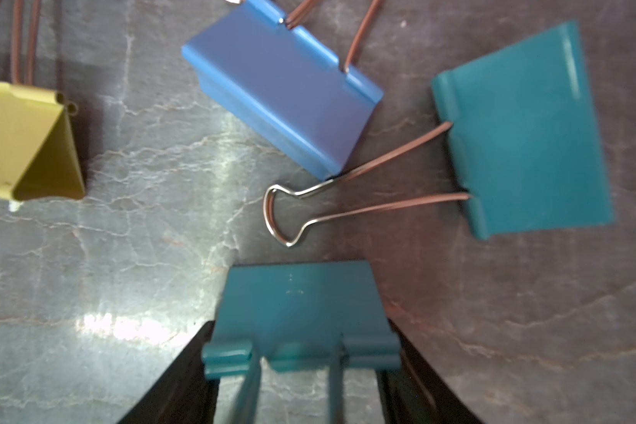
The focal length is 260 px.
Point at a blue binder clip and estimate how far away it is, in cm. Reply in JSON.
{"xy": [270, 73], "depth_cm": 7.3}
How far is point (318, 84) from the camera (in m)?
0.08
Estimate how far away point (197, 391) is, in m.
0.07
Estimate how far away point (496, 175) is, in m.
0.08
